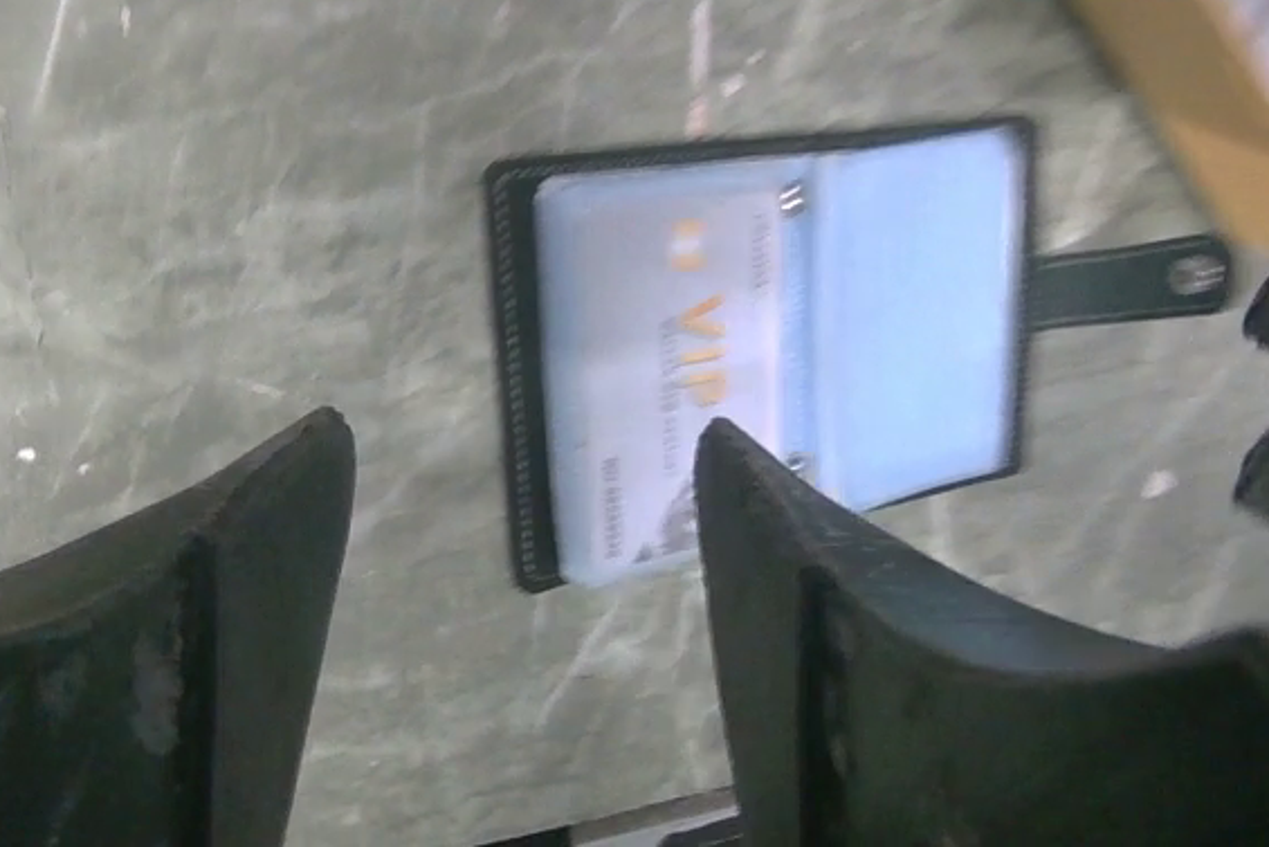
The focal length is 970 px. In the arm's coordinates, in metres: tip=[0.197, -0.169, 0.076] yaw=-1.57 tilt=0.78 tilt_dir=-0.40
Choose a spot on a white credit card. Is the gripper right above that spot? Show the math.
White credit card: at (665, 351)
Going straight down, the gripper lands at: (413, 333)
Offset right in the image ≈ 0.056 m
Offset up in the image ≈ -0.005 m
Image right, in the arm's axes = (cos(yaw), sin(yaw)) = (cos(-1.57), sin(-1.57)) = (0.001, -1.000)
Image up, in the arm's axes = (-sin(yaw), cos(yaw)) = (1.000, 0.001)
Move = offset right × image right + offset up × image up = 0.056 × (0.001, -1.000) + (-0.005) × (1.000, 0.001) = (-0.005, -0.056) m
Goal = tip + move = (0.197, -0.169) + (-0.005, -0.056) = (0.192, -0.225) m
Length of the move = √((-0.005)² + (-0.056)²) = 0.056 m
Lined up (within 0.02 m)? 0.056 ≥ 0.02, so no
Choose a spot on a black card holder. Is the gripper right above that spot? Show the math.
Black card holder: at (1162, 279)
Going straight down, the gripper lands at: (413, 333)
Offset right in the image ≈ 0.229 m
Offset up in the image ≈ 0.003 m
Image right, in the arm's axes = (cos(yaw), sin(yaw)) = (cos(-1.57), sin(-1.57)) = (0.001, -1.000)
Image up, in the arm's axes = (-sin(yaw), cos(yaw)) = (1.000, 0.001)
Move = offset right × image right + offset up × image up = 0.229 × (0.001, -1.000) + 0.003 × (1.000, 0.001) = (0.003, -0.229) m
Goal = tip + move = (0.197, -0.169) + (0.003, -0.229) = (0.200, -0.398) m
Length of the move = √(0.003² + (-0.229)²) = 0.229 m
Lined up (within 0.02 m)? 0.229 ≥ 0.02, so no
